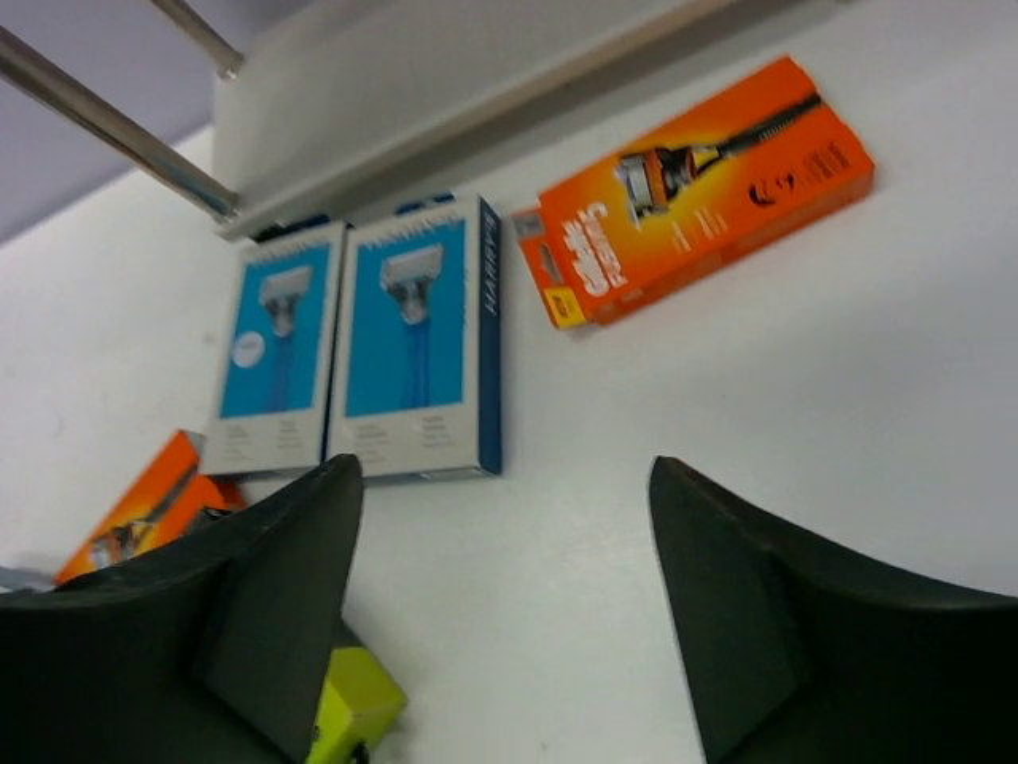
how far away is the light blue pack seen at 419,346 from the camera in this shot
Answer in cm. 41.2 centimeters.
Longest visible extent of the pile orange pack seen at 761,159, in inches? 7.7 inches.
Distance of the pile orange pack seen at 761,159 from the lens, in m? 0.362 meters.
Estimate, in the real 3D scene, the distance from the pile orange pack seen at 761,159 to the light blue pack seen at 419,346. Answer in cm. 23.6 centimeters.
